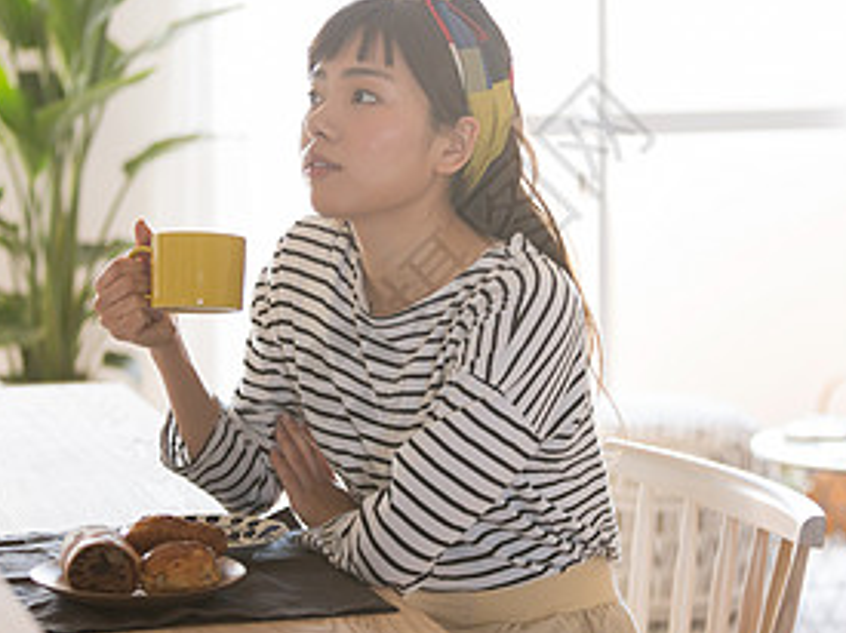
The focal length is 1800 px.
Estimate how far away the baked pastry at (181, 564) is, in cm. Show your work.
Opposite edges: (140, 572), (222, 566)
Actual span ≈ 6.5 cm
Span in the image = √((222 − 140)² + (572 − 566)²) = 82 px
Depth = focal length × actual span ÷ span in the image = 1800 × 6.5 ÷ 82 = 142.7 cm
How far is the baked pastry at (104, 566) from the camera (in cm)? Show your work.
Opposite edges: (59, 562), (140, 562)
Actual span ≈ 6.3 cm
Span in the image = 140 − 59 = 81 px
Depth = focal length × actual span ÷ span in the image = 1800 × 6.3 ÷ 81 = 140.0 cm
